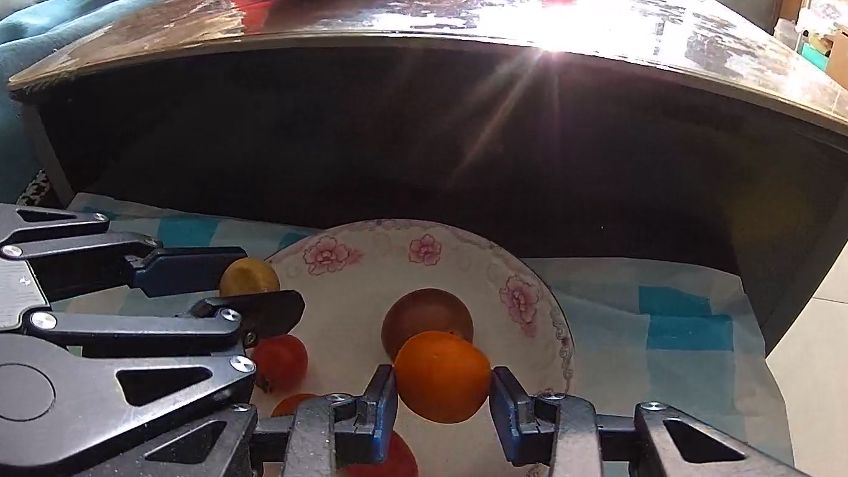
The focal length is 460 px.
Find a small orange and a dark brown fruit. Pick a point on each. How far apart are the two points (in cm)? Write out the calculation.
Small orange: at (441, 372), depth ≈ 13.1 cm
Dark brown fruit: at (423, 310), depth ≈ 20.6 cm
Difference across the image ≈ 1.3 cm
Depth difference = 20.6 − 13.1 = 7.5 cm
Distance = √(difference across the image² + depth difference²) = √(1.3² + 7.5²) = 7.6 cm
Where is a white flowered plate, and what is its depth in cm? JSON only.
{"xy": [350, 271], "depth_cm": 26.2}
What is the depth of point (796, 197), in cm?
20.5
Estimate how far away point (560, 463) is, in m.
0.07
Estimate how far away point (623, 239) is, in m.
0.26
